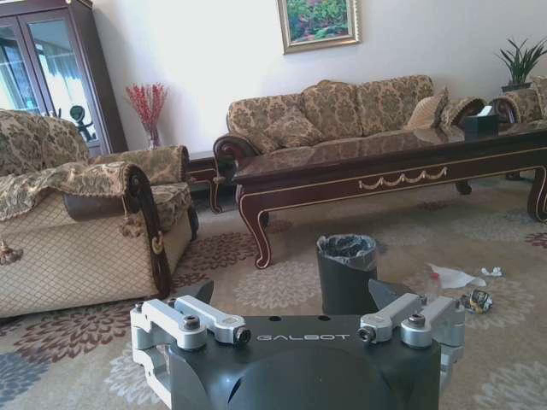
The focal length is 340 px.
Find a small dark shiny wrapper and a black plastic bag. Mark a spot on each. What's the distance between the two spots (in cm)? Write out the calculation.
Small dark shiny wrapper: at (475, 299), depth ≈ 118.9 cm
Black plastic bag: at (346, 247), depth ≈ 134.0 cm
Gap in the image plane ≈ 46.0 cm
Depth gap = 134.0 − 118.9 = 15.1 cm
Total distance = √(gap in the image plane² + depth gap²) = √(46.0² + 15.1²) = 48.4 cm
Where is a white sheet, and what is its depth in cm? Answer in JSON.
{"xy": [452, 278], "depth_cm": 138.3}
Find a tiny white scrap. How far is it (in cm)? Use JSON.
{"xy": [494, 272], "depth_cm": 137.9}
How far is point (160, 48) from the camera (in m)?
3.368
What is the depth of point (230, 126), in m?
3.294
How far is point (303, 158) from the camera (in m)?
1.917
